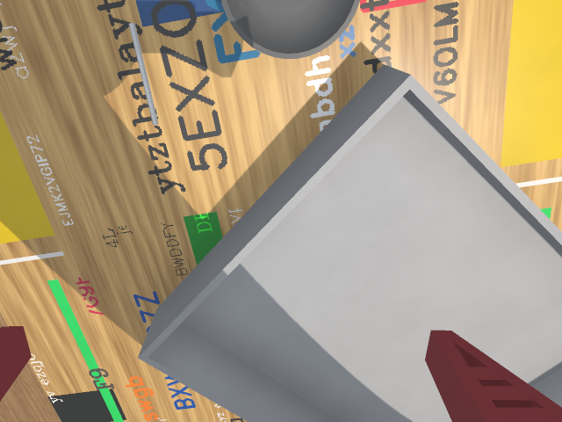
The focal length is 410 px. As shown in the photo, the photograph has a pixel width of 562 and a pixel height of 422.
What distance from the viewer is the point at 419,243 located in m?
0.31

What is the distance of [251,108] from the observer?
26.9 centimetres

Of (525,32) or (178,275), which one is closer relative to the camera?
(525,32)

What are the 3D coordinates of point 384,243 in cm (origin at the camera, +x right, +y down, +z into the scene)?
(7.9, 2.5, 31.2)

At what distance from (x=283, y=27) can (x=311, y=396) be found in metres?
0.32

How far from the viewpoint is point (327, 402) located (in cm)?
38.3

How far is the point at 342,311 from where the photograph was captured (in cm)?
33.8

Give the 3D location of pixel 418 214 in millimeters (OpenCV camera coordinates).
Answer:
(101, 2, 302)

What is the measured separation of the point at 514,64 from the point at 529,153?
2.51 inches

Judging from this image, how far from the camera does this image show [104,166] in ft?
0.93

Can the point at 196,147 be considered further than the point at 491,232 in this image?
No

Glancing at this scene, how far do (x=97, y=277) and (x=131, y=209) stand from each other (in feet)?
0.23

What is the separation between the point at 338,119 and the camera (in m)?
0.26

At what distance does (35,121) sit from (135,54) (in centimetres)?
8.5

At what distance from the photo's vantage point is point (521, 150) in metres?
0.29

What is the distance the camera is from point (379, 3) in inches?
9.64

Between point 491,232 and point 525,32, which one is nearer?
point 525,32
